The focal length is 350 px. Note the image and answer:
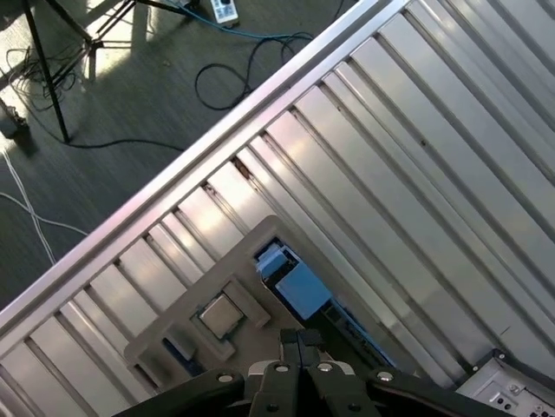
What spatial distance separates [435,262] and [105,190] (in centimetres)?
113.4

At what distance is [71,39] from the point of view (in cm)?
118.6

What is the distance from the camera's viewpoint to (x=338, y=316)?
0.652 feet

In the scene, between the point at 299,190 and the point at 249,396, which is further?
the point at 299,190

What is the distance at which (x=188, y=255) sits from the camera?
0.353 meters

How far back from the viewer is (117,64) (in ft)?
3.930

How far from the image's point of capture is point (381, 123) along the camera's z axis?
1.194 ft

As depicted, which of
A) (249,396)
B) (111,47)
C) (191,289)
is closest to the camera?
(249,396)

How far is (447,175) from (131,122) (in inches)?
43.81

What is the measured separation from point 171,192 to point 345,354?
245 millimetres

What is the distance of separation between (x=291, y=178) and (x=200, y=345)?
190 millimetres

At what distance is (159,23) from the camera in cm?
120.3

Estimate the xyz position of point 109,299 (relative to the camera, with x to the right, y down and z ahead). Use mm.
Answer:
(-170, 89, 350)

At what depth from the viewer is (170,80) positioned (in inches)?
47.30

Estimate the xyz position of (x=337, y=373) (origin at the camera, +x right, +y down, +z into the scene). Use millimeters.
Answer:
(21, 53, 114)

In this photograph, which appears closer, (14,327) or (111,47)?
(14,327)

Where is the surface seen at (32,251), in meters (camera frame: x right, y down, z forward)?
(-0.846, 0.136, 1.185)

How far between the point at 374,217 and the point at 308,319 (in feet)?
0.620

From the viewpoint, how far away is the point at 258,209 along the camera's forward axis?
0.356 metres

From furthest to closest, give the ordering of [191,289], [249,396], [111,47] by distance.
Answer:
1. [111,47]
2. [191,289]
3. [249,396]

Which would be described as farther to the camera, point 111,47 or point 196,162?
point 111,47

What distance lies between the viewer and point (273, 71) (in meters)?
1.216

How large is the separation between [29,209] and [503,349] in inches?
54.39
